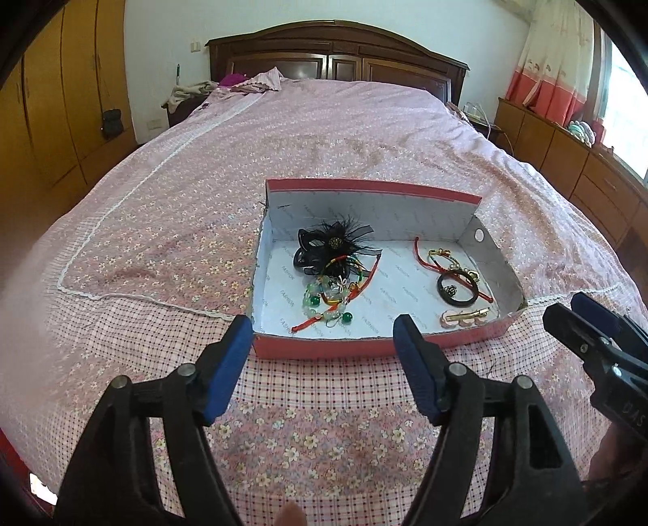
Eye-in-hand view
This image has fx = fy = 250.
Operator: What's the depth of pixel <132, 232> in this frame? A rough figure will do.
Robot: 30cm.
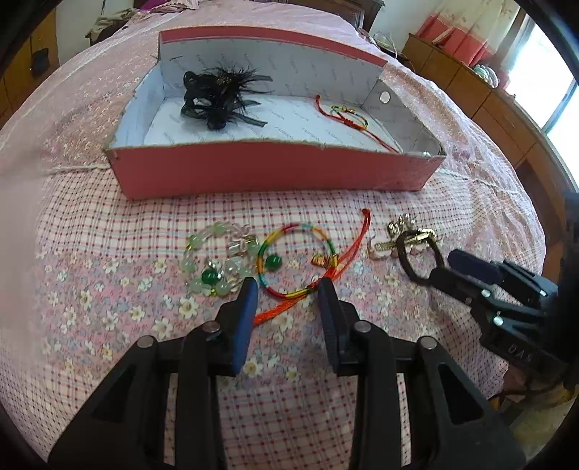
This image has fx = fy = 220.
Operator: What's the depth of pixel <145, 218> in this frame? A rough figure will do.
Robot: 13cm.
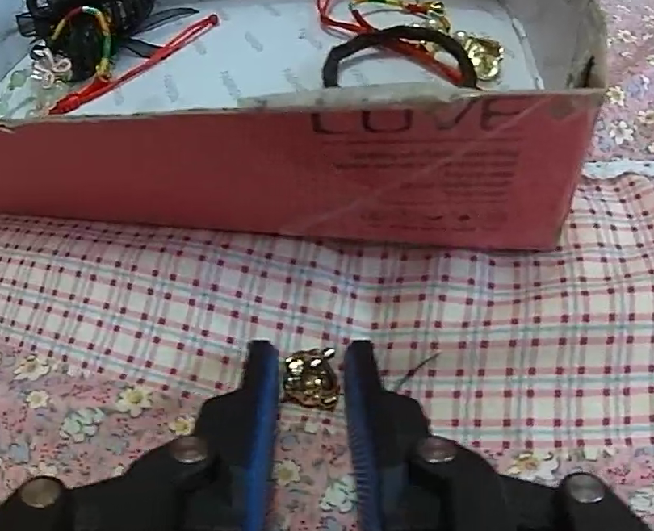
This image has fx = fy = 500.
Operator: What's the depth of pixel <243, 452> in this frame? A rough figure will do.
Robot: 8cm.
